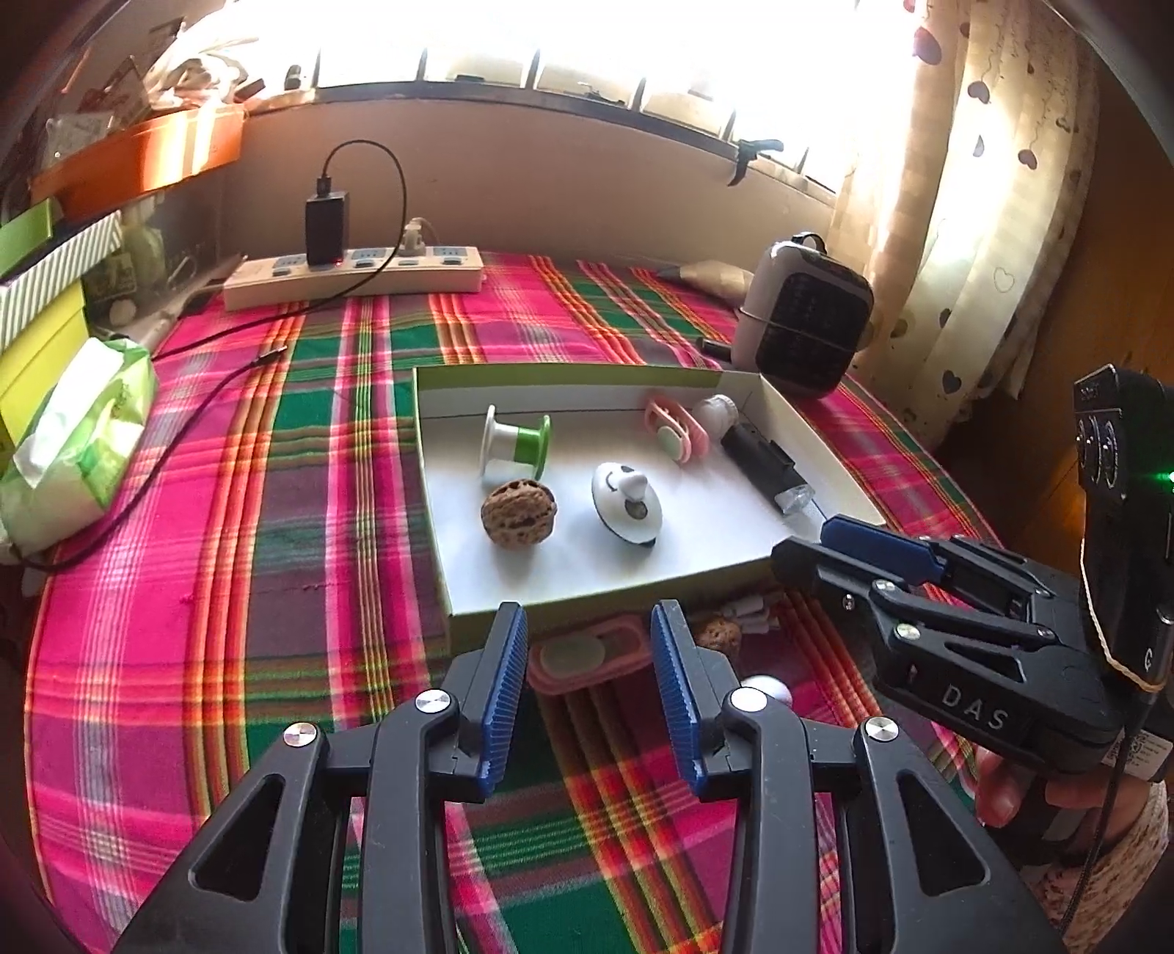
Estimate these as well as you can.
Q1. For the box near [719, 534] to end up at the walnut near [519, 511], does it shift right or left?
A1. Left.

Q2. The gripper's maximum opening is 2 centimeters. Is the walnut too wide to go between the fingers? Answer yes or no.
A2. Yes.

